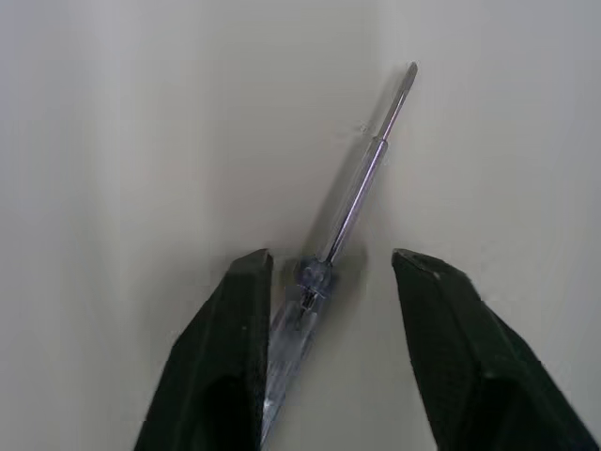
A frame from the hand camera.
Q: I'm wondering how far the surface at (x=427, y=142) is from the surface at (x=406, y=229). Give it in millimetres. Return JSON.
A: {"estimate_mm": 27}
Q: Less than 230 mm from the camera: is that where the surface at (x=335, y=261) is? Return JSON.
A: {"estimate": true}
Q: Let me know the depth of the surface at (x=319, y=204). Give it in millimetres. Return JSON.
A: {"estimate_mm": 104}
Q: What's the z-distance of the surface at (x=344, y=232) from the camera? Give it in millimetres. Return JSON.
A: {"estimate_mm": 106}
Q: Please determine how far apart the surface at (x=319, y=204) and the surface at (x=344, y=232) are. Give it in millimetres. Return JSON.
A: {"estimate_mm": 11}
